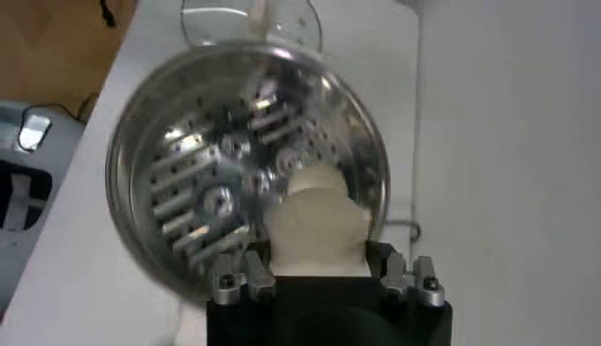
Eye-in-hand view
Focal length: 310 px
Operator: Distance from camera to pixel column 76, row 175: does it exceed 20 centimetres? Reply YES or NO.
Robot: YES
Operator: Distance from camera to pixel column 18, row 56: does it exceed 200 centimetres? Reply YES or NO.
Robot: NO
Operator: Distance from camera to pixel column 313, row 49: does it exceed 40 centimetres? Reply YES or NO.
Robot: YES
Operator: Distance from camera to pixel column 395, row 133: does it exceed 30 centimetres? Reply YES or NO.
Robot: YES
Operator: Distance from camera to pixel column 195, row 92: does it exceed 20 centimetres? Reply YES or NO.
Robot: YES
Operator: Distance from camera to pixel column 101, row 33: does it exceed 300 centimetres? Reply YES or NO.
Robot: NO
